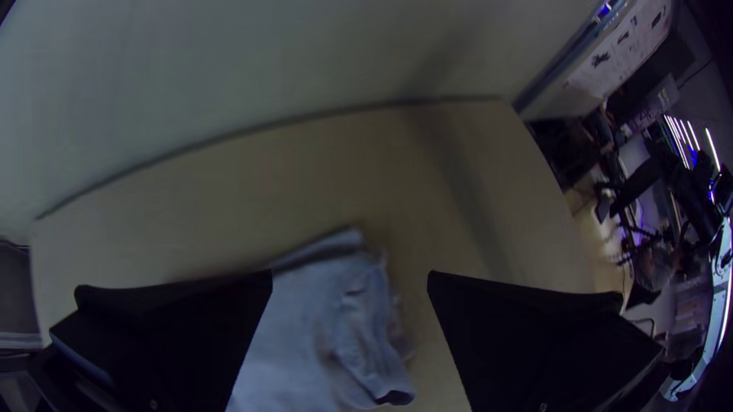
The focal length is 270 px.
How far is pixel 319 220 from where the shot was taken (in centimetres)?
36.5

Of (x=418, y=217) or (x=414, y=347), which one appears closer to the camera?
(x=414, y=347)

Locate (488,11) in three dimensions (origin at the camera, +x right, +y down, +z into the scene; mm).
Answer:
(240, -344, 312)

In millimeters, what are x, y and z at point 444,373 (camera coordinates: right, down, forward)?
(142, 248, 323)

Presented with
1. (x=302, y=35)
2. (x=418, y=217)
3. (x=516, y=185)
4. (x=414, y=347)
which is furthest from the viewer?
(x=516, y=185)

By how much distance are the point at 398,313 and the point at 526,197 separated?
1.334ft

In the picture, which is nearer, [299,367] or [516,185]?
[299,367]

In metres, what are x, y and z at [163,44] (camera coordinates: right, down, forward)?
(-0.206, -0.182, 0.193)

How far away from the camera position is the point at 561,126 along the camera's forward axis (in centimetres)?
183.1

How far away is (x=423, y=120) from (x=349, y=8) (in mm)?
286

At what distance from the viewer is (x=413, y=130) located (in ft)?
1.565

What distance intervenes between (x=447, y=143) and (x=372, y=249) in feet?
0.904

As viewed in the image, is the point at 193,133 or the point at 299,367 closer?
the point at 299,367

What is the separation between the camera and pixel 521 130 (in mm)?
597

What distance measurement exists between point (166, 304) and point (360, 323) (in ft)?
1.020

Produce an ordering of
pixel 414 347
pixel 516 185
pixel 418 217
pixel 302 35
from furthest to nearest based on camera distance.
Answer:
pixel 516 185
pixel 418 217
pixel 414 347
pixel 302 35

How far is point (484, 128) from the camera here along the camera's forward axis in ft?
1.793

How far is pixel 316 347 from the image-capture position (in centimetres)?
29.7

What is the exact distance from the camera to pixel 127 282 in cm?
25.8

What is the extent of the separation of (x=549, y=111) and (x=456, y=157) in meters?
0.876

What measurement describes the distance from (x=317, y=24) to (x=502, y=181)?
1.522 ft

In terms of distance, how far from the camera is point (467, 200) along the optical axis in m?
0.448

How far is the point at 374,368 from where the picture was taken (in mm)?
303
